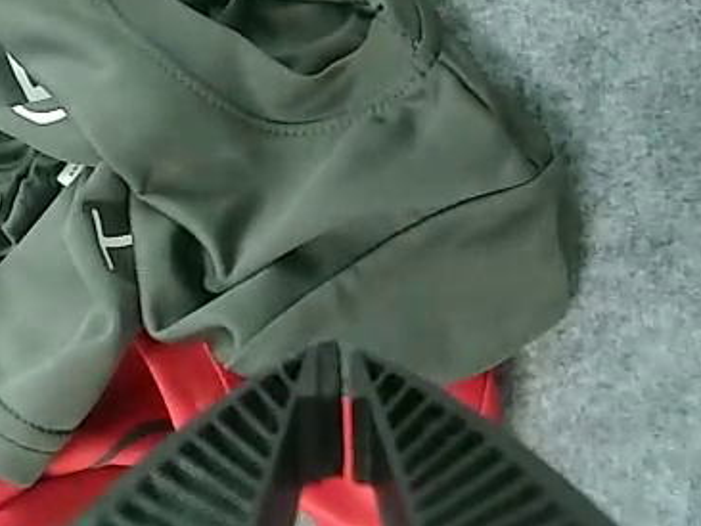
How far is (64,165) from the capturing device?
30.2cm

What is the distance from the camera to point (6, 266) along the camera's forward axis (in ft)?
0.956

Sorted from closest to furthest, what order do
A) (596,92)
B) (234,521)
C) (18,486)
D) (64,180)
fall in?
1. (234,521)
2. (18,486)
3. (596,92)
4. (64,180)

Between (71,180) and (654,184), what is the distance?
0.634 ft

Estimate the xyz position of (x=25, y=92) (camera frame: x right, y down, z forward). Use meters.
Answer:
(-0.104, -0.055, 0.282)

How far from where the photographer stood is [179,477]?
0.103 m

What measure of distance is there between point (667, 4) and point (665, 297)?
9.2 cm

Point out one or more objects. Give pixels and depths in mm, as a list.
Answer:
- dark grey shirt (282, 163): 251 mm

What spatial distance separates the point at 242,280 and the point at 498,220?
0.077 metres

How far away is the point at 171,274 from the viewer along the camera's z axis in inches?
9.94

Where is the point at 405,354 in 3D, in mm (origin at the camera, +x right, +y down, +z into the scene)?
(16, 26, 246)

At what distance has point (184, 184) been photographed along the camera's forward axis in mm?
251

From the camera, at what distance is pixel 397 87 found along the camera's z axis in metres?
0.260

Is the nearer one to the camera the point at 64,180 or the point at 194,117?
the point at 194,117

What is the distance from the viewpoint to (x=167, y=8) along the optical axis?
0.252 metres

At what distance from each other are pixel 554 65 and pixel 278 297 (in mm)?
117

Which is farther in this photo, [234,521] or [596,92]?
[596,92]

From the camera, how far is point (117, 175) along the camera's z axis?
0.257 meters
